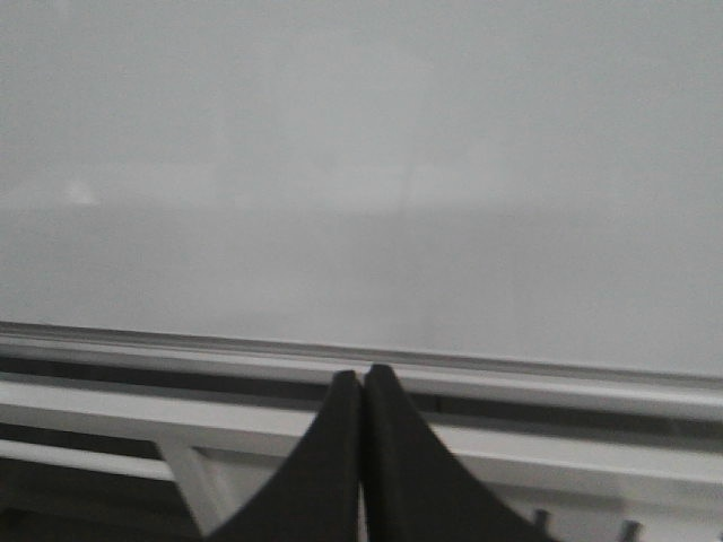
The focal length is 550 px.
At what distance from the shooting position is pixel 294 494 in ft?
0.23

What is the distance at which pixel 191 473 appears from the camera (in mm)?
318

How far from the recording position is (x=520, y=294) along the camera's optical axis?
209mm

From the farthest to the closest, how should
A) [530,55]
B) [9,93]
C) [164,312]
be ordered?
[164,312], [9,93], [530,55]

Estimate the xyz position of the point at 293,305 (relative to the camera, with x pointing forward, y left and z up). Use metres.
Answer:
(0.234, 0.031, -0.020)

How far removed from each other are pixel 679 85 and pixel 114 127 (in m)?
0.19

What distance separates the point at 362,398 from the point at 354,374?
13mm

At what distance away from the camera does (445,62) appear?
17.1 cm

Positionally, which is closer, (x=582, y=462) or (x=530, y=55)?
(x=530, y=55)

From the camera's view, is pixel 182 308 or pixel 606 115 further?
pixel 182 308

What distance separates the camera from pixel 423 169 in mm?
193

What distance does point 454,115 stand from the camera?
182 millimetres

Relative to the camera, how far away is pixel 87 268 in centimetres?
24.7

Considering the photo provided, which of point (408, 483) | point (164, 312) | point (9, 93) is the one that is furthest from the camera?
point (164, 312)

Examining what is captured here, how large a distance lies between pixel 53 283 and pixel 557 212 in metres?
0.22

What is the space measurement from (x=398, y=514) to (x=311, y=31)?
149mm

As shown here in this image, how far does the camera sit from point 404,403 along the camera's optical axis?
0.10 meters

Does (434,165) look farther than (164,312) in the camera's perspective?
No

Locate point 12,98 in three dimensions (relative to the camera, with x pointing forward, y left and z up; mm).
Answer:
(206, 130, 59)

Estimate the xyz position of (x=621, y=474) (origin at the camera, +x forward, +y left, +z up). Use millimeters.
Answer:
(235, -108, -91)

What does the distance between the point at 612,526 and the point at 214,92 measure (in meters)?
0.26

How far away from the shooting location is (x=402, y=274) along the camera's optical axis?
0.699ft

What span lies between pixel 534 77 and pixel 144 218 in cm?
15.6
